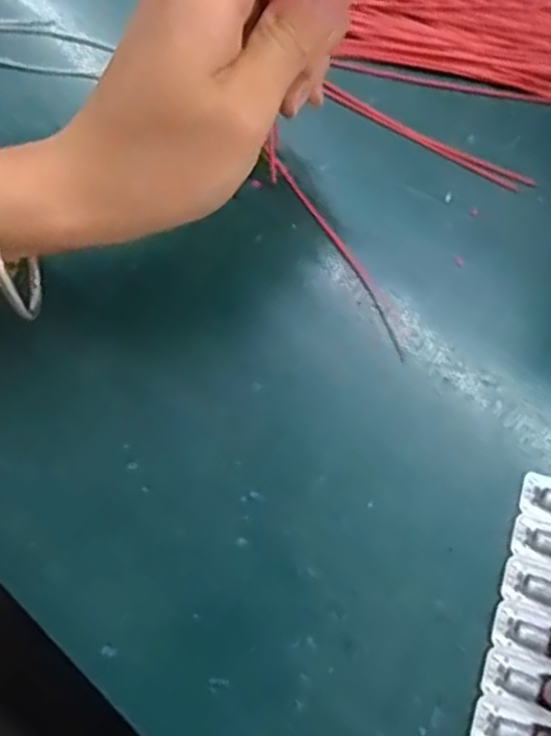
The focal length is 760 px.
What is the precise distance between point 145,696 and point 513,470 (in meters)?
0.14

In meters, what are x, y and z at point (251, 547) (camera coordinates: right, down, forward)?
(-0.007, 0.060, 0.268)

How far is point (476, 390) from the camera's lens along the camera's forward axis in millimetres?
282

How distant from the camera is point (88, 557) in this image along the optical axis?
0.872 feet

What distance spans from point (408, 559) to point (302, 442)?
2.13 inches

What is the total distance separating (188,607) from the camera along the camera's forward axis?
0.862ft

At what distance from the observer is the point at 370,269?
0.965ft

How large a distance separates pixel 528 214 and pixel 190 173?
14.9 cm

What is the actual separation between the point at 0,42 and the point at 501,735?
0.33 m

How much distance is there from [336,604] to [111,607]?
0.07 m

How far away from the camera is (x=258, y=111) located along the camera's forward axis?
0.21 metres

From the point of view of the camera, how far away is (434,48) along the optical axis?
1.034ft

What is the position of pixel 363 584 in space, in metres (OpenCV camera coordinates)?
(0.031, 0.072, 0.264)

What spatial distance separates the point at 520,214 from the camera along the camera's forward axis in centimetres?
30.0

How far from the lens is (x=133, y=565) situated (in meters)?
0.27

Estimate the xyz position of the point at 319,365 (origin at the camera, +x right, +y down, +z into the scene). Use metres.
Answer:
(0.017, -0.003, 0.286)

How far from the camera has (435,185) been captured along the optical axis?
303 mm
